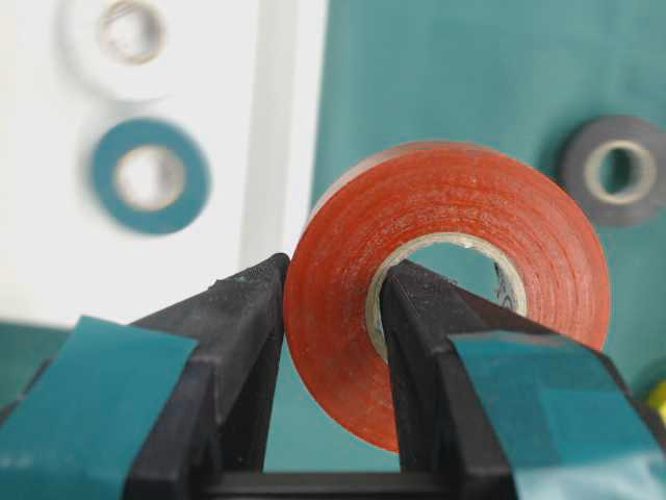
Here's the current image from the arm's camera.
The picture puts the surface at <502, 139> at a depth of 40.7 centimetres.
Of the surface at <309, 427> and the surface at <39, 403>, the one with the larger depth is the surface at <309, 427>.
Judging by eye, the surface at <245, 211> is 41.3 centimetres from the camera.
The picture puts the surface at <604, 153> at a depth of 39.3 centimetres.
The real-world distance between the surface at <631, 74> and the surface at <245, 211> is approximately 25.0 centimetres.
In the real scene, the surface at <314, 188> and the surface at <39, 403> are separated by 34.1 centimetres, point to point.
